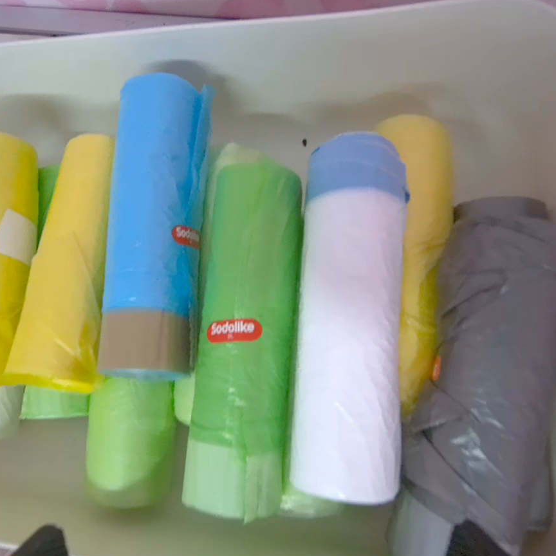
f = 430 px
depth from camera for the bright green roll seen at (243, 372)
Use inches. -> 7
Does the bright green roll seen at (243, 372) have a width larger than 4 inches? -> Nope
